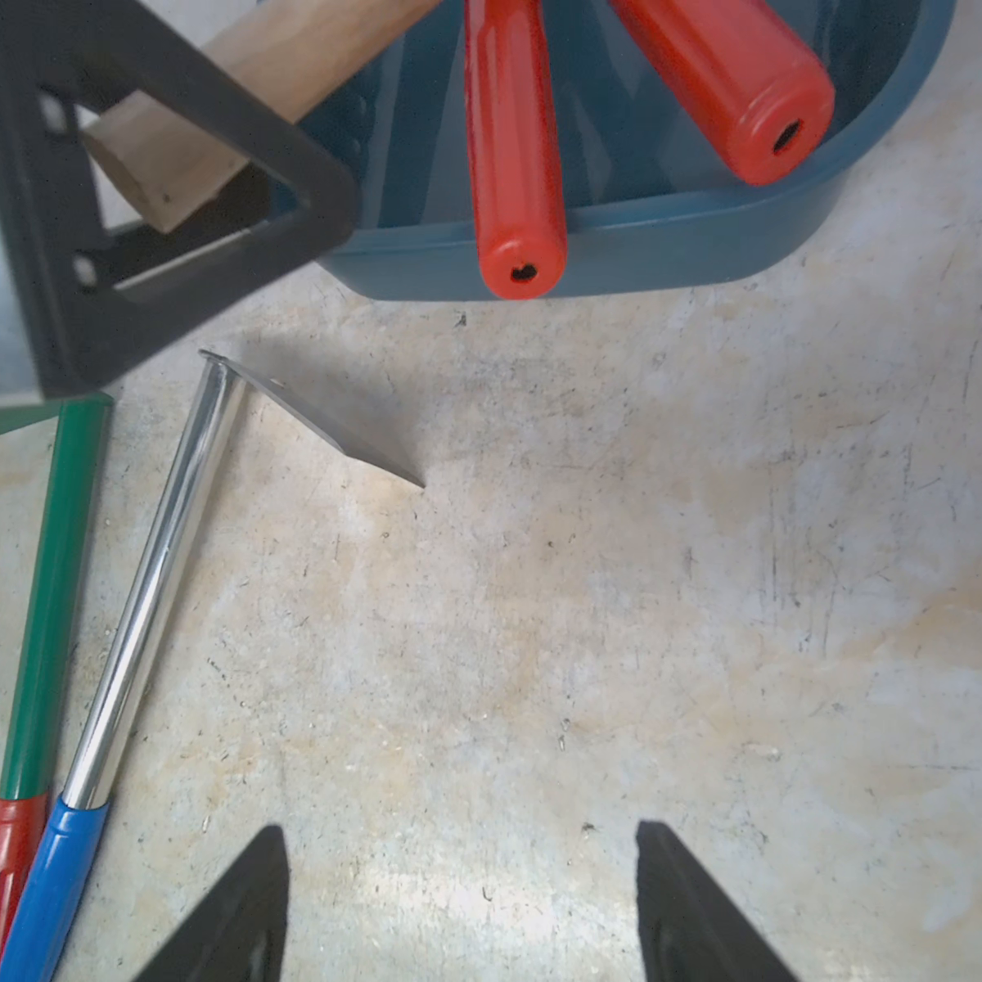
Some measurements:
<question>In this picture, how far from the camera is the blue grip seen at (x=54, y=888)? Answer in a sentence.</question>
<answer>From the viewpoint of this photo, the blue grip seen at (x=54, y=888) is 0.292 m away.</answer>
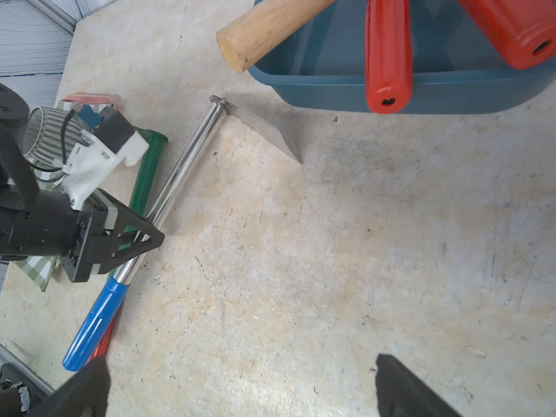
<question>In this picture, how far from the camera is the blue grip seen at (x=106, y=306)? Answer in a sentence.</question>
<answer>From the viewpoint of this photo, the blue grip seen at (x=106, y=306) is 0.325 m away.</answer>
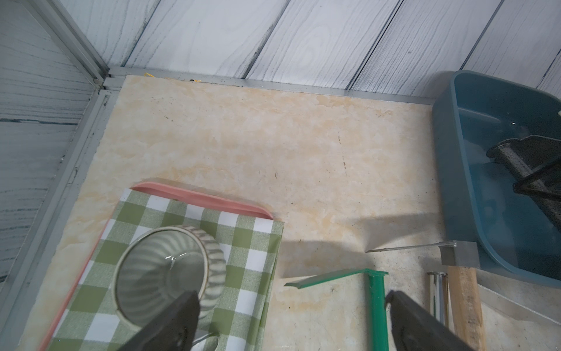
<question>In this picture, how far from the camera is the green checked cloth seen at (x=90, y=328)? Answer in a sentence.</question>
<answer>From the viewpoint of this photo, the green checked cloth seen at (x=90, y=328) is 0.214 m away.</answer>
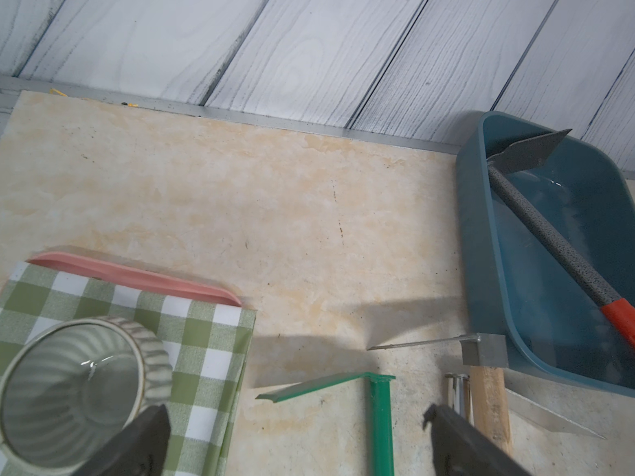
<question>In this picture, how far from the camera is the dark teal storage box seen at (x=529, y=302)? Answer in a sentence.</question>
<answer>From the viewpoint of this photo, the dark teal storage box seen at (x=529, y=302) is 0.374 m away.</answer>
